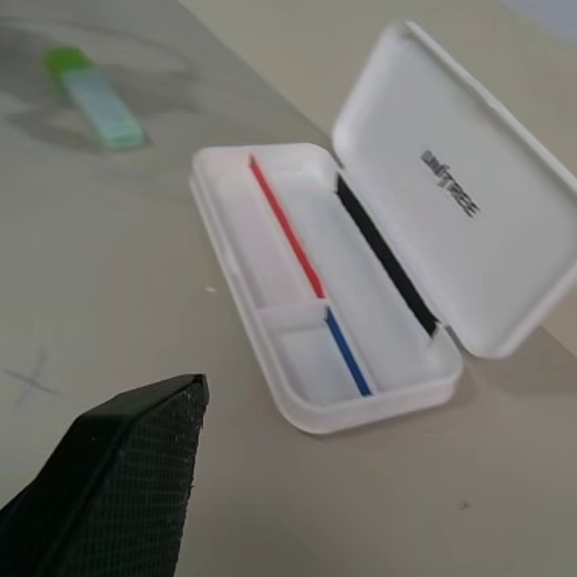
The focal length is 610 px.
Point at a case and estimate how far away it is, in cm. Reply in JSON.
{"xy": [346, 298], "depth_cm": 31.6}
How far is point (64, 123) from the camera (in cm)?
37.5
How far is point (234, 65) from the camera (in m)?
0.471
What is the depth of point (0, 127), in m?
0.360
